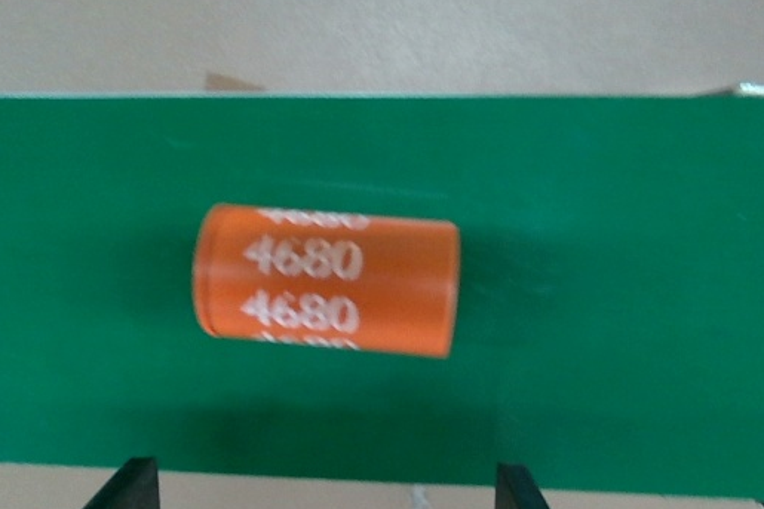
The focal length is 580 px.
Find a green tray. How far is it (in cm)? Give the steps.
Location: (649, 331)
Endpoints: (365, 478), (367, 98)
Size in the image = √((367 - 365)² + (478 - 98)²) = 380 px
Physical size ≈ 14.5 cm
Depth = focal length · physical size / size in the image = 580 · 14.5 / 380 = 22.1 cm
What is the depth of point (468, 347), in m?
0.21
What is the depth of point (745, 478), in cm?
21.7
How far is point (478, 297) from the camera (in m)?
0.21
